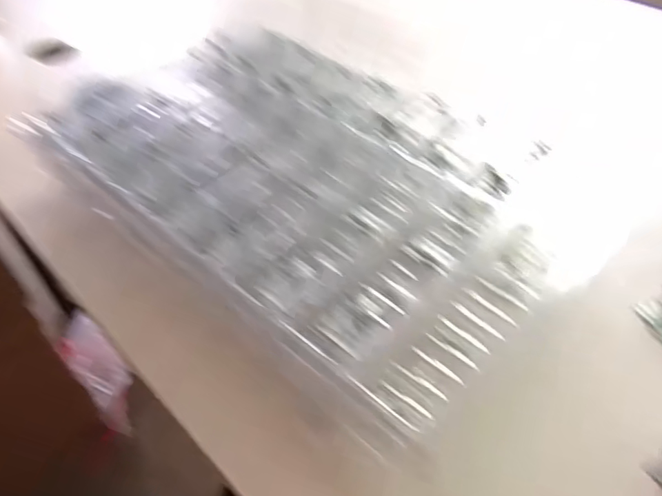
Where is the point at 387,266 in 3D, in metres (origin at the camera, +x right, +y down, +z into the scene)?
(0.038, 0.012, 0.360)

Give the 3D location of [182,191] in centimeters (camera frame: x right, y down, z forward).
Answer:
(-11.3, -4.3, 39.6)

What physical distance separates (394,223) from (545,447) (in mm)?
215

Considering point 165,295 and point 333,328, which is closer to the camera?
point 333,328

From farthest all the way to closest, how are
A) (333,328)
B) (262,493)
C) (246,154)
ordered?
1. (246,154)
2. (262,493)
3. (333,328)

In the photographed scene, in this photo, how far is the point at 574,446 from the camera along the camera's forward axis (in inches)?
16.16

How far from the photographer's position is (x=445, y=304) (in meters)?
0.338

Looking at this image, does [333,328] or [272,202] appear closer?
[333,328]

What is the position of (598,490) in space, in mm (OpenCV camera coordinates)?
(193, 176, 391)

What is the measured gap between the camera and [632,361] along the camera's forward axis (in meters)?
0.435

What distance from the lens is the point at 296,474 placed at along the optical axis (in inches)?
15.44

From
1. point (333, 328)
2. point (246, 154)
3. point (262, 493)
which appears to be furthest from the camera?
point (246, 154)

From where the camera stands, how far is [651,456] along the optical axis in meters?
0.380

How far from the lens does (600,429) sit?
408 millimetres

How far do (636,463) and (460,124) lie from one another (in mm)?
294

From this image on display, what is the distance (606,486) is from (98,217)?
1.453 feet

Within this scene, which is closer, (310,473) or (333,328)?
(333,328)

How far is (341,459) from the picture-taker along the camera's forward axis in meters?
0.396

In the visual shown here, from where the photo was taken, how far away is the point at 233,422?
39.2cm

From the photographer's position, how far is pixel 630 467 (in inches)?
15.12

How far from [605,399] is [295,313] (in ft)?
0.873

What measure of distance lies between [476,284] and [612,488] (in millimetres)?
187

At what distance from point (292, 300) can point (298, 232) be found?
62mm
